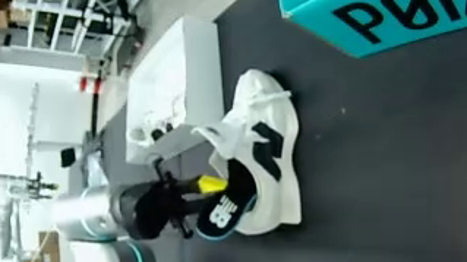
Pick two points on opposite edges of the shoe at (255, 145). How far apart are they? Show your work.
True size: about 24.5 cm
Opposite edges: (234, 91), (287, 223)
Size in pixels = sqrt((287 - 234)^2 + (223 - 91)^2) = 142 px
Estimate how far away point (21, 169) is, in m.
3.968
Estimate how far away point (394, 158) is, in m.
0.361
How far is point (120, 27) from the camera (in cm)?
382.6
